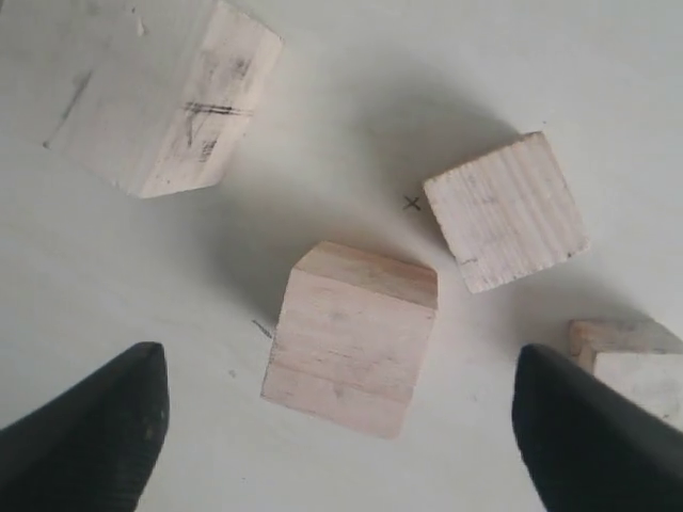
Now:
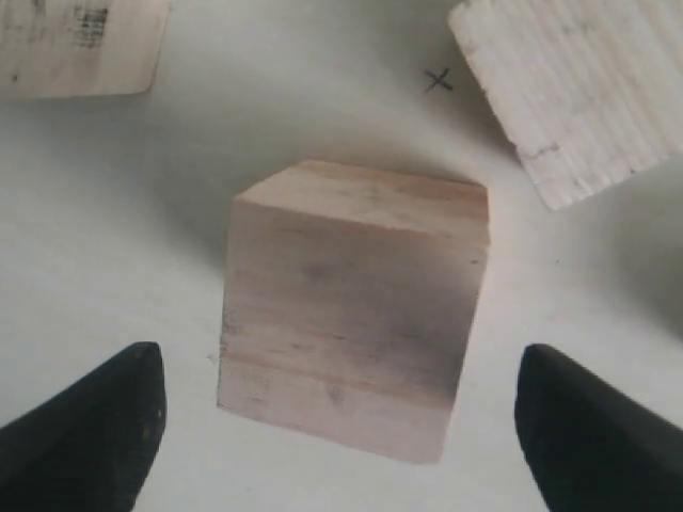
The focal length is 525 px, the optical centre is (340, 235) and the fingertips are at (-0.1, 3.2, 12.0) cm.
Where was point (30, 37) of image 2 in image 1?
[181, 159]
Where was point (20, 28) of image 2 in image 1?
[178, 155]
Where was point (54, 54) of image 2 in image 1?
[187, 167]
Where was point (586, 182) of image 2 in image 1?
[490, 280]
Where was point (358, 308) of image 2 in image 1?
[359, 339]
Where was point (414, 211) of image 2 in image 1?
[396, 285]
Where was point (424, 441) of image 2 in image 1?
[390, 423]
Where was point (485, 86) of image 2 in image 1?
[440, 222]
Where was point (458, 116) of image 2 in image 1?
[422, 227]
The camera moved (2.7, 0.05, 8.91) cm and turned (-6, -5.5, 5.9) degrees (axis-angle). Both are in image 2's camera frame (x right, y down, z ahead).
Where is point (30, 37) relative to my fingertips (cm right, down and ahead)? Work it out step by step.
In image 1: (181, 159)
Lens distortion: small
Without the rotation = (181, 159) rotated by (6, 5.5, -5.9) degrees = (222, 119)
Shift in x = 222 - 30 = 192 px
Pixels from centre = 222 - 340 = -118 px
Depth = (focal length · move right - pixels from centre · move ahead) / shift = (525 · 2.7 - (-118) · 8.91) / 192 = (1417.5 - (-1051.38)) / 192 = 2468.88 / 192 = 12.9 cm
Right of the camera = (x - centre x) · depth / focal length = (30 - 340) · 12.9 / 525 = -7.6 cm
Down from the camera = (y - centre y) · depth / focal length = (37 - 235) · 12.9 / 525 = -4.9 cm
Offset = (right, down, depth) - fingertips = (-7.6, -4.9, 12.9) - (-0.1, 3.2, 12.0) = (-7.5, -8.1, 0.9) cm
Between the fingers? no
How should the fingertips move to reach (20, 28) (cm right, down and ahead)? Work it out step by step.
In image 1: (178, 155)
Lens distortion: small
Without the rotation = (178, 155) rotated by (6, 5.5, -5.9) degrees = (219, 115)
Shift in x = 219 - 20 = 199 px
Pixels from centre = 219 - 340 = -121 px
Depth = (focal length · move right - pixels from centre · move ahead) / shift = (525 · 2.7 - (-121) · 8.91) / 199 = (1417.5 - (-1078.11)) / 199 = 2495.61 / 199 = 12.5 cm
Right of the camera = (x - centre x) · depth / focal length = (20 - 340) · 12.5 / 525 = -7.6 cm
Down from the camera = (y - centre y) · depth / focal length = (28 - 235) · 12.5 / 525 = -4.9 cm
Offset = (right, down, depth) - fingertips = (-7.6, -4.9, 12.5) - (-0.1, 3.2, 12.0) = (-7.5, -8.1, 0.5) cm
Between the fingers? no
